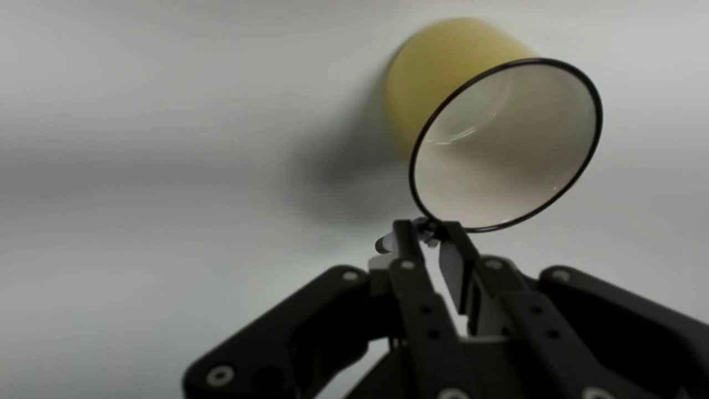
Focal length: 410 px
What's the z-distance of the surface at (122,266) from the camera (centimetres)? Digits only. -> 32.1
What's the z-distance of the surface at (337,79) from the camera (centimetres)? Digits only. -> 25.3
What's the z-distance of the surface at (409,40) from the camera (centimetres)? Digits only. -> 24.5
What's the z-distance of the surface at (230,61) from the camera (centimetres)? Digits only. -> 23.5
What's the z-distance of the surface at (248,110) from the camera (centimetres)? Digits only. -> 25.6
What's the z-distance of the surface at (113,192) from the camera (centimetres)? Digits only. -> 27.7
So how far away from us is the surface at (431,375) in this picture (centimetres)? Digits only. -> 7.4
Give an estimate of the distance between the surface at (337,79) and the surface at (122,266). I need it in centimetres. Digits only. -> 22.5
